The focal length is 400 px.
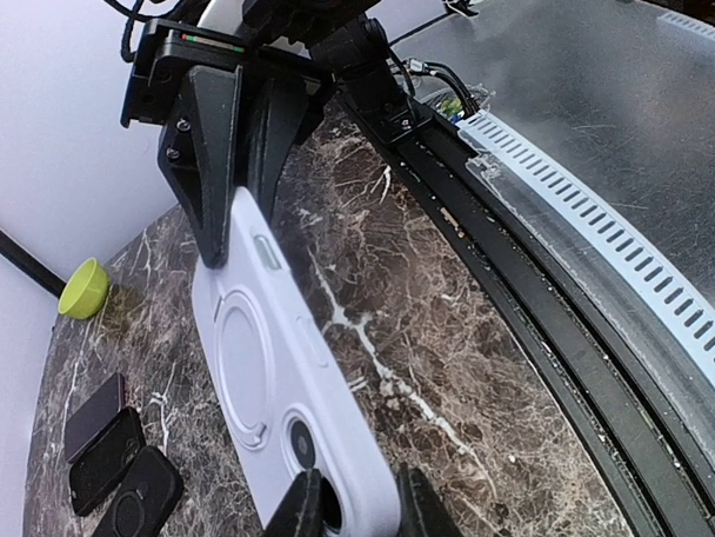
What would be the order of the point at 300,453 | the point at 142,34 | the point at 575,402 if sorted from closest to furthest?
the point at 300,453 < the point at 142,34 < the point at 575,402

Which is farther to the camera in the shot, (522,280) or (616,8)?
(616,8)

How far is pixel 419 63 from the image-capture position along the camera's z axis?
50.7 cm

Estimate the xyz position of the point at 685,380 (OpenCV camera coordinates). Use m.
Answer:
(0.200, 0.068, 0.183)

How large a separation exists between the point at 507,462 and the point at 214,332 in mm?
184

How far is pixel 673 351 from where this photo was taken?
197mm

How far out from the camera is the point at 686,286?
213mm

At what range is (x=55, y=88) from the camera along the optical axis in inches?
20.16

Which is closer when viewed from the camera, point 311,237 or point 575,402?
point 575,402

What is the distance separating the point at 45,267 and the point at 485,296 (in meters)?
0.904

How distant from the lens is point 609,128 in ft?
1.047

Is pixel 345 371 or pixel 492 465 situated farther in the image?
pixel 345 371

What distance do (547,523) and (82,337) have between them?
2.242 ft

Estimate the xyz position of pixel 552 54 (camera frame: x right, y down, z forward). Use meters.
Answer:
(0.250, -0.274, 0.428)

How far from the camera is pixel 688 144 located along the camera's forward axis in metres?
0.266

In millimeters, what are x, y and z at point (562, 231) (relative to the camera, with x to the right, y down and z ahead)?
(160, -29, 287)

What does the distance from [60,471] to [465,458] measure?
520 mm

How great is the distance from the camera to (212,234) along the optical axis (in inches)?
5.71

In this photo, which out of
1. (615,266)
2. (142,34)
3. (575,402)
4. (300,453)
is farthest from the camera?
(615,266)

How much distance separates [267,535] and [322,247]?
0.349 m

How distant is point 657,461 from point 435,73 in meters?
0.479

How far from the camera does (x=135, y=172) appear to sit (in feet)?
2.200

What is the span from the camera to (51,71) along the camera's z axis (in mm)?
490
